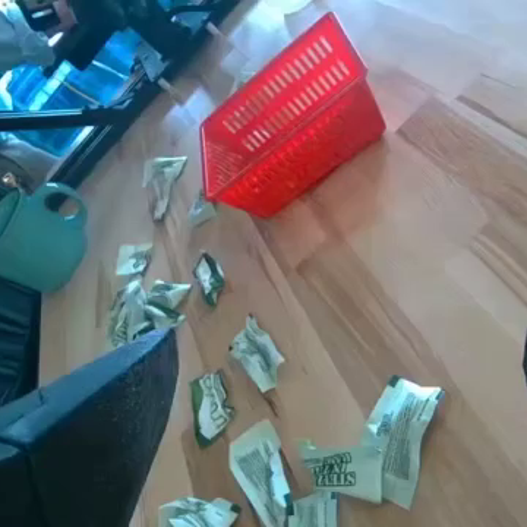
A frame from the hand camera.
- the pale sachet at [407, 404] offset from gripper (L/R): right by 4.0cm
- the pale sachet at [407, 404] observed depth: 24.9cm
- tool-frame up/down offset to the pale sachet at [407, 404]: down by 10.0cm
